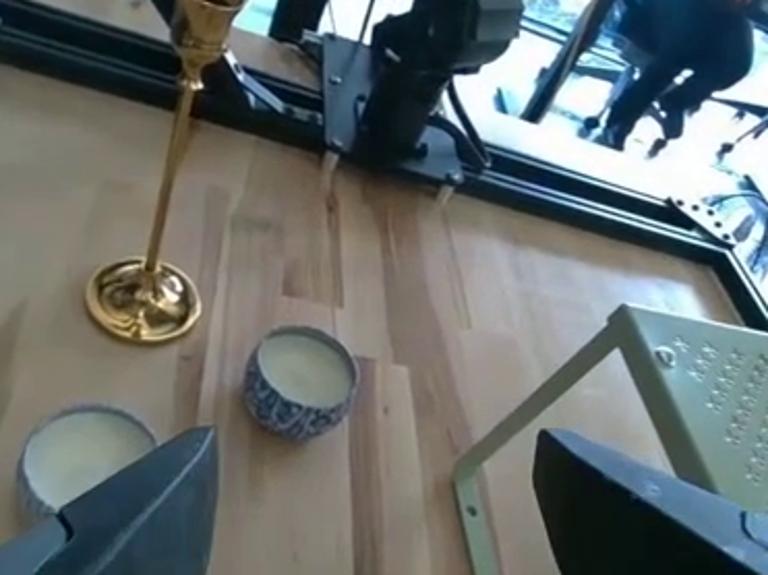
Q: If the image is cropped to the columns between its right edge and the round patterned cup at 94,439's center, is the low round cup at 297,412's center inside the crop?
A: yes
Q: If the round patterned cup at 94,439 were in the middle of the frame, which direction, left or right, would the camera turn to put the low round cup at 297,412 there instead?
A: right
